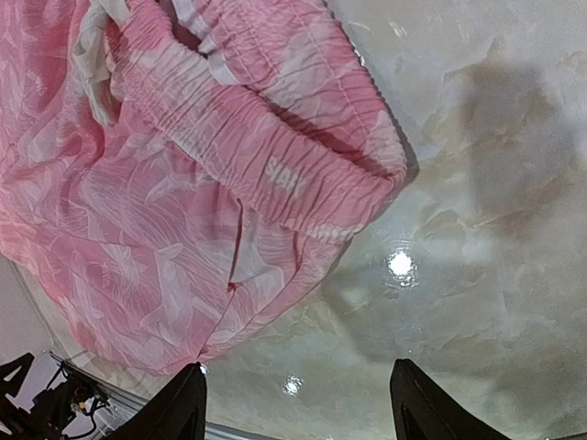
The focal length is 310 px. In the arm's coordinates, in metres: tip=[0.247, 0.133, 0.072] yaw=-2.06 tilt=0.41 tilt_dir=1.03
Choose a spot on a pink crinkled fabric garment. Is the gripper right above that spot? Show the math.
Pink crinkled fabric garment: pixel (270, 107)
Going straight down, the gripper lands at: (350, 276)
Offset right in the image ≈ -0.036 m
Offset up in the image ≈ 0.078 m
Image right, in the arm's axes = (cos(yaw), sin(yaw)) = (cos(-2.06), sin(-2.06)) = (-0.470, -0.883)
Image up, in the arm's axes = (-sin(yaw), cos(yaw)) = (0.883, -0.470)
Move = offset right × image right + offset up × image up = -0.036 × (-0.470, -0.883) + 0.078 × (0.883, -0.470) = (0.086, -0.005) m
New position = tip + move = (0.247, 0.133) + (0.086, -0.005) = (0.333, 0.128) m
Length of the move = √(0.086² + (-0.005)²) = 0.086 m
Lined up (within 0.02 m)? 0.086 ≥ 0.02, so no
